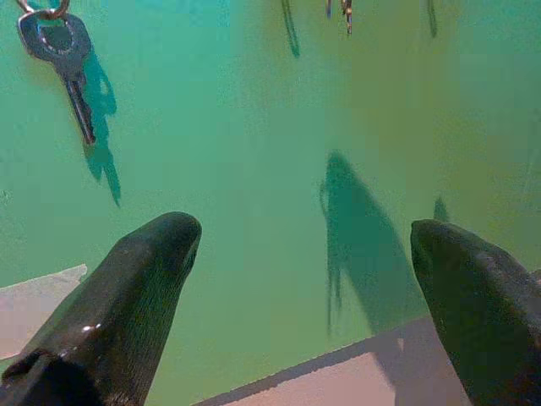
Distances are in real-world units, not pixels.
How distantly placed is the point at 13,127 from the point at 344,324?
0.848ft

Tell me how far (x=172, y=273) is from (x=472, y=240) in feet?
0.230

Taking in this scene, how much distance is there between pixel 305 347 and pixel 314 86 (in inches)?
8.07

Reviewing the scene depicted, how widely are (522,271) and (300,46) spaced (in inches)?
5.97

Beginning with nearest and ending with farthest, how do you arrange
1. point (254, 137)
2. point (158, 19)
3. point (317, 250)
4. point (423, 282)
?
point (423, 282) → point (158, 19) → point (254, 137) → point (317, 250)

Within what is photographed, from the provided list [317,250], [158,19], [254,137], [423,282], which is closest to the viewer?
[423,282]

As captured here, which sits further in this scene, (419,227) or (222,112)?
(222,112)

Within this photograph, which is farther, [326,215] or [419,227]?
[326,215]

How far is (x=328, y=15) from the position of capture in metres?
0.179

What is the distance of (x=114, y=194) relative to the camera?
179mm

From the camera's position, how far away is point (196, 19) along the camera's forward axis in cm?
16.2

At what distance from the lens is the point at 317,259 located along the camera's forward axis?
0.245 meters

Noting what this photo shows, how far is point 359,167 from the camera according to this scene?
224 mm

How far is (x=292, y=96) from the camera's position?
0.190 meters

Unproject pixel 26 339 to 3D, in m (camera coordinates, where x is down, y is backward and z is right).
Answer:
(0.077, -0.191, -0.138)

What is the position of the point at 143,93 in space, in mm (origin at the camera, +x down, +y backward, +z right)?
(-52, -166, -63)

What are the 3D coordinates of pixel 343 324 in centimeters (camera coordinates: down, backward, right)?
(10.2, -28.6, 5.8)

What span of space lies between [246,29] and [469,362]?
0.164m

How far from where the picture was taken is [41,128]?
0.155 meters

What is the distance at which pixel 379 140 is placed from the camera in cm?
22.0

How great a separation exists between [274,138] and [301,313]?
0.141 meters

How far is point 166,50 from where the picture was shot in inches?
6.39
